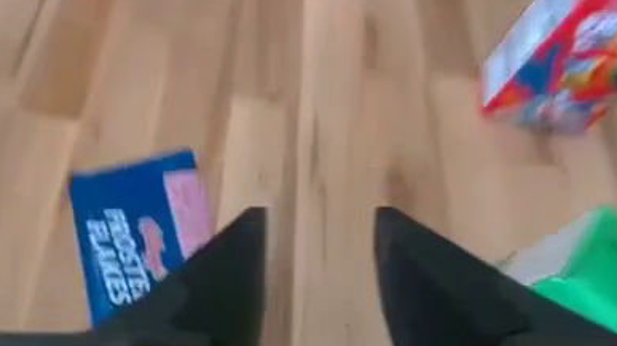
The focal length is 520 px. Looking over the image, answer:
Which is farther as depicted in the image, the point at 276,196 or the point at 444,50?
the point at 444,50

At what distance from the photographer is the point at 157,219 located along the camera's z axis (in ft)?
0.520

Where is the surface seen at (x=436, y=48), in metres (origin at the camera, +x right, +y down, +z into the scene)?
(0.095, -0.093, 0.387)

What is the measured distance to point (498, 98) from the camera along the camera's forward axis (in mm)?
349

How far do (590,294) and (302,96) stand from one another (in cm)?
21.0

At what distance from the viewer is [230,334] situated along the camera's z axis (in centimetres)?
6.4

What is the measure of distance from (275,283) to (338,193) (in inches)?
2.68

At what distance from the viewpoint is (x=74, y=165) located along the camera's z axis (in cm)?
28.9

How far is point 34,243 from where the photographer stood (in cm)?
26.7

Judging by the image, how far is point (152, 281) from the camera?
0.150m

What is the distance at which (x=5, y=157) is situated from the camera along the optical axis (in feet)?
0.926

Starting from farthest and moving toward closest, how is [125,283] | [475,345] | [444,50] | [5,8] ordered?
[444,50]
[5,8]
[125,283]
[475,345]

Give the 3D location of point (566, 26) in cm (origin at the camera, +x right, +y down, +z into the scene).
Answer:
(14.1, -8.1, 28.5)

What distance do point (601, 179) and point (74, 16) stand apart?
37.7cm

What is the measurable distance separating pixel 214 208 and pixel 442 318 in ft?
0.764

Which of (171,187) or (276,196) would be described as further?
(276,196)

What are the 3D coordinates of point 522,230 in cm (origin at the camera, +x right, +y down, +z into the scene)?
(13.4, 3.6, 33.4)

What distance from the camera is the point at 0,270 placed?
0.844 ft

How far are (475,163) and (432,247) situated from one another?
278mm

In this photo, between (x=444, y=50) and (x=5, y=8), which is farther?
(x=444, y=50)

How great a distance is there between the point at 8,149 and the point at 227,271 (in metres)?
0.266

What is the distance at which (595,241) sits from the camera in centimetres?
19.0

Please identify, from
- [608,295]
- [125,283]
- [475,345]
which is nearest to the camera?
[475,345]
